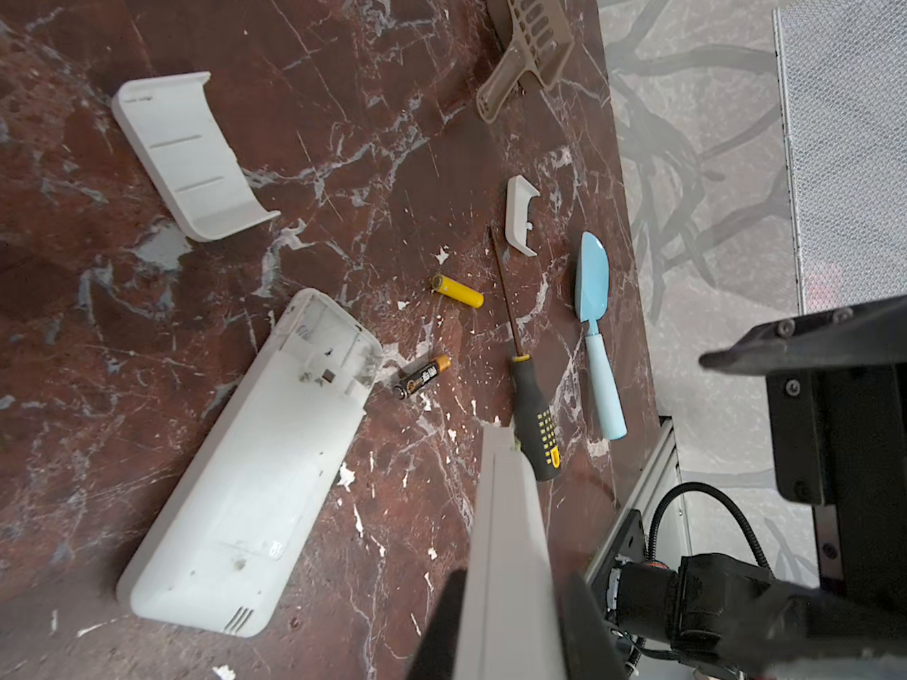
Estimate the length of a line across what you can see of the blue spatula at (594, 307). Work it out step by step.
True size ≈ 20.0 cm
Edges: (586, 232), (609, 439)
Size in pixels = √((609 - 586)² + (439 - 232)²) = 208 px
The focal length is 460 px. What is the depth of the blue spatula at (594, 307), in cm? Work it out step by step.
Depth = focal length · true size / size in pixels = 460 · 20.0 / 208 = 44.2 cm
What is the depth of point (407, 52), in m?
0.295
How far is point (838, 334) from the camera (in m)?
0.142
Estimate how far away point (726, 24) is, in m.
0.584
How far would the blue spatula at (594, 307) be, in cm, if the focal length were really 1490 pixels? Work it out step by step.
Depth = focal length · true size / size in pixels = 1490 · 20.0 / 208 = 143.3 cm
